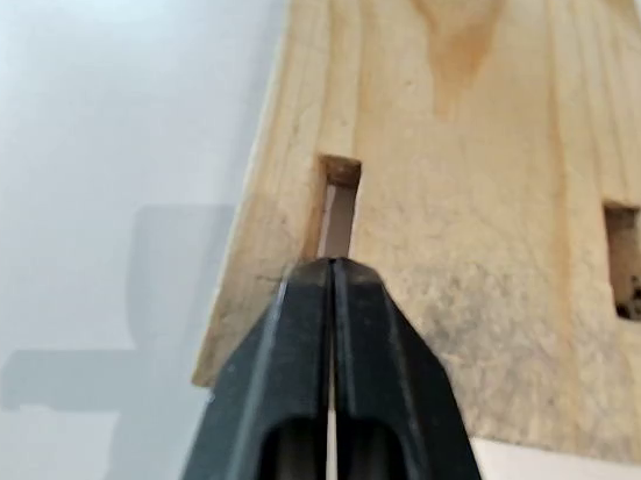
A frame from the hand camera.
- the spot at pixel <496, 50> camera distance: 13 centimetres
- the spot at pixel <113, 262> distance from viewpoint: 11 centimetres
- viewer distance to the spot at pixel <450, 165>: 11 centimetres
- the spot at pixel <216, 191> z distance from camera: 12 centimetres
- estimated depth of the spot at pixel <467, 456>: 5 centimetres
